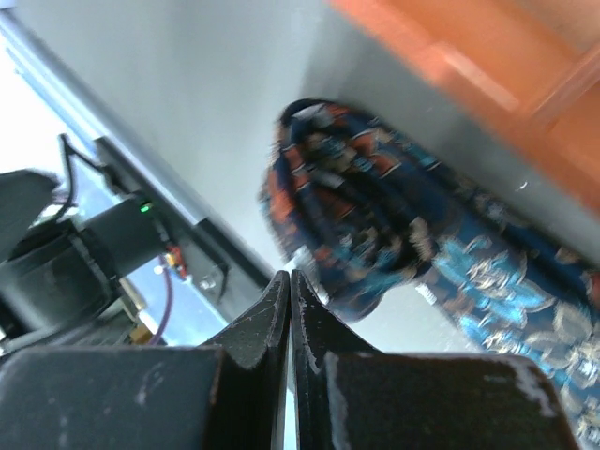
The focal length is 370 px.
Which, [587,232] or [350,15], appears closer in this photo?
[350,15]

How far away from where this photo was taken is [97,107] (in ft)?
1.112

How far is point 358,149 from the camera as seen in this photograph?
14.5 cm

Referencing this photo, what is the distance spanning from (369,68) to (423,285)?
95 millimetres

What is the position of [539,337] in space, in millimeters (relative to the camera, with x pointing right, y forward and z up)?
(85, 128, -39)

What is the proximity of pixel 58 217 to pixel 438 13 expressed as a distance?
32.9 cm

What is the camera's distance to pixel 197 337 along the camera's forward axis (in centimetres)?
53.8

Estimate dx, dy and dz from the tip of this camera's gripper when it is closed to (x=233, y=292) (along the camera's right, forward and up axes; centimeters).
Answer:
(-5.8, 19.6, -4.0)

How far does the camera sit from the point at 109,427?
29mm

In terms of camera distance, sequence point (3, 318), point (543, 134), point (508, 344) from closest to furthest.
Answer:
1. point (543, 134)
2. point (508, 344)
3. point (3, 318)

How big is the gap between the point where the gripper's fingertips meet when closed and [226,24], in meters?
0.122

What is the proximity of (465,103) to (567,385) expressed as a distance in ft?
0.392

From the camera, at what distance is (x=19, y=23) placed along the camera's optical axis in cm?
36.3

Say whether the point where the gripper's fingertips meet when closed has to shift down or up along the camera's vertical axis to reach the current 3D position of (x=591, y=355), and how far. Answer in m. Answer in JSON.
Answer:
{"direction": "down", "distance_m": 0.022}

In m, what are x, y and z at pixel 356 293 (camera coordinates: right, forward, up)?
(0.020, 0.127, -0.023)

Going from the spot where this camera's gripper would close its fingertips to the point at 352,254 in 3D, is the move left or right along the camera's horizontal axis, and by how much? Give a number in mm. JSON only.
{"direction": "right", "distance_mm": 22}

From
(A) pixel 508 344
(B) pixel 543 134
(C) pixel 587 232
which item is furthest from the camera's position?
(A) pixel 508 344

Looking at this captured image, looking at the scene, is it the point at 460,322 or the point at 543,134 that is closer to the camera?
the point at 543,134

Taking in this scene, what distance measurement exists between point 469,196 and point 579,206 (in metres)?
0.032

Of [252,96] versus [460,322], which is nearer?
[460,322]

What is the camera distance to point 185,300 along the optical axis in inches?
18.79

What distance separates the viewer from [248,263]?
316 millimetres

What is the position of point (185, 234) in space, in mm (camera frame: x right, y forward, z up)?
(-104, 334, -6)

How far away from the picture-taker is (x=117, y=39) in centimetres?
24.8

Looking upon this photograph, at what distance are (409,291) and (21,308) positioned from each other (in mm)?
277

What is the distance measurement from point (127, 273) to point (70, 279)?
5.6cm

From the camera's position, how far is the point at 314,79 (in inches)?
6.05
